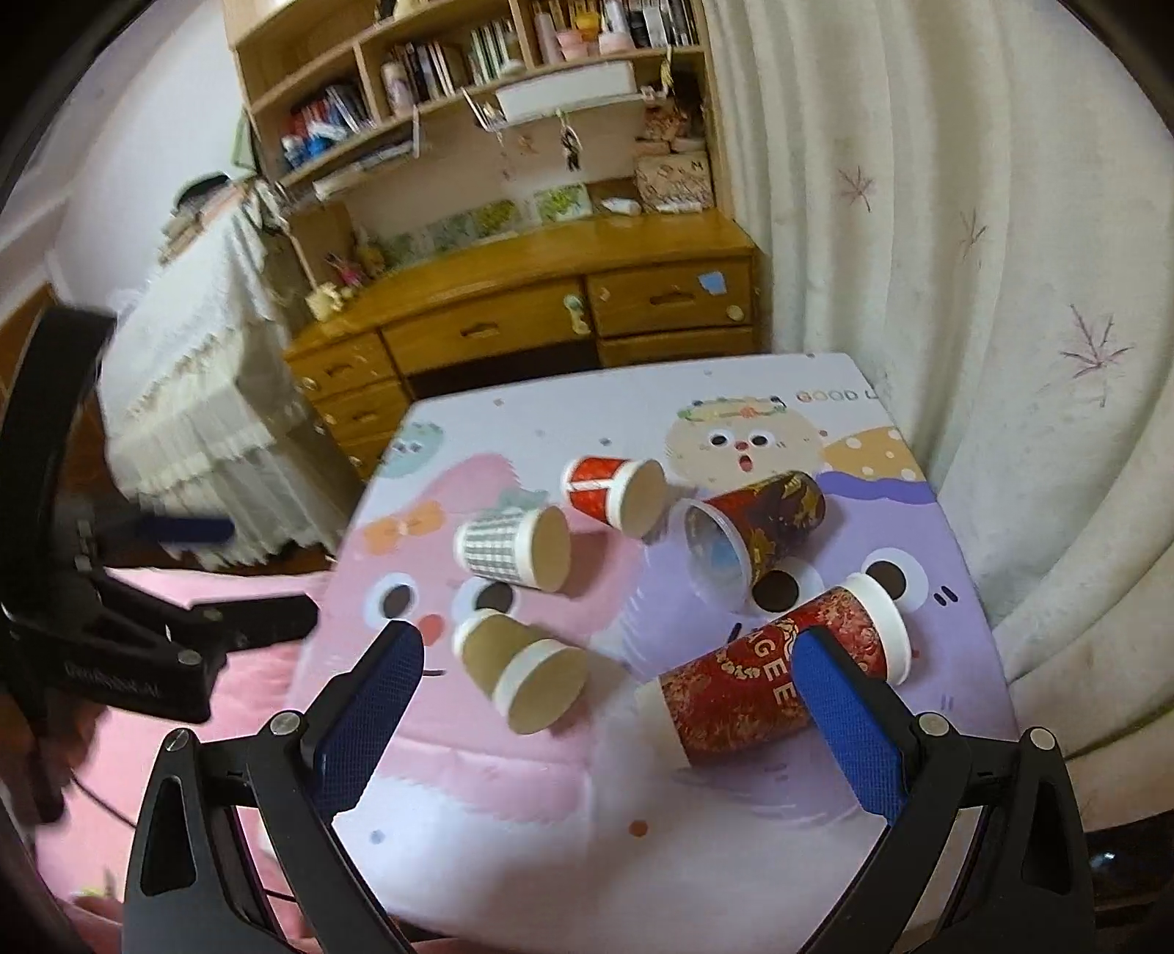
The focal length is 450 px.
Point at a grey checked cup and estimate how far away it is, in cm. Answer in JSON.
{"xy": [506, 547], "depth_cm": 38.1}
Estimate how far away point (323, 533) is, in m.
1.321
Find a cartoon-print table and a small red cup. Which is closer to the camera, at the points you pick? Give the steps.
Cartoon-print table: at (514, 808), depth: about 28.5 cm
Small red cup: at (613, 490), depth: about 40.0 cm
Compare the depths: 28.5 < 40.0
Answer: cartoon-print table
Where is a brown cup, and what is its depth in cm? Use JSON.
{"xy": [523, 674], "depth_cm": 29.2}
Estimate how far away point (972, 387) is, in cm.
32.4
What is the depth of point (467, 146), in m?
1.002
